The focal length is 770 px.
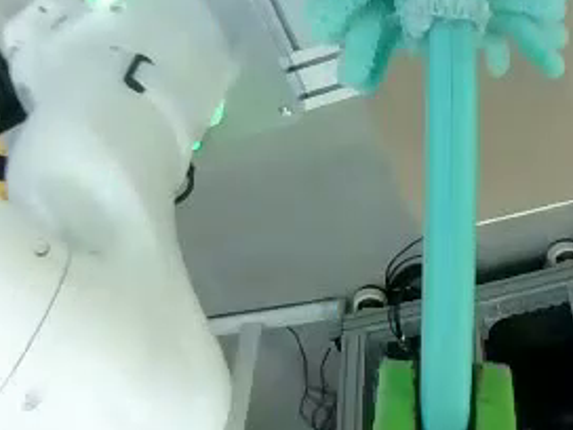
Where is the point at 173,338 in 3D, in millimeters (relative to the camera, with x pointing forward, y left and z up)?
(391, 59, -63)

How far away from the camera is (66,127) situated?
414 mm

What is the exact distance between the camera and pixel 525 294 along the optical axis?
1.310 metres

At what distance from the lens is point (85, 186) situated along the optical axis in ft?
1.326

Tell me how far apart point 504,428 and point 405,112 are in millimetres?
408

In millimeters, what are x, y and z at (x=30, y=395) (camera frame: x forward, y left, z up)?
(343, 121, -84)

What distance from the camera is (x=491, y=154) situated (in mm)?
522

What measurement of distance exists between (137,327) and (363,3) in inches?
10.87

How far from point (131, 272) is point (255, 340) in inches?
47.47

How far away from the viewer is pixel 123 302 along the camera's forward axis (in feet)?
1.244

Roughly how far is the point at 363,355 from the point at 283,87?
928 mm

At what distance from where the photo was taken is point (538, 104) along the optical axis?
0.491m

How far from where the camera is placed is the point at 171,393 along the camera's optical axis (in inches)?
15.00

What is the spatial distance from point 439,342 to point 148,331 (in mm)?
280

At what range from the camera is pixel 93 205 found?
1.323ft

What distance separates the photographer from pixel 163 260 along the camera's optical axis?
409 millimetres

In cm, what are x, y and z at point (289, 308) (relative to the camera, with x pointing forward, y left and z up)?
(154.7, -0.4, -18.9)

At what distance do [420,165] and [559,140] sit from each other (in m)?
0.099
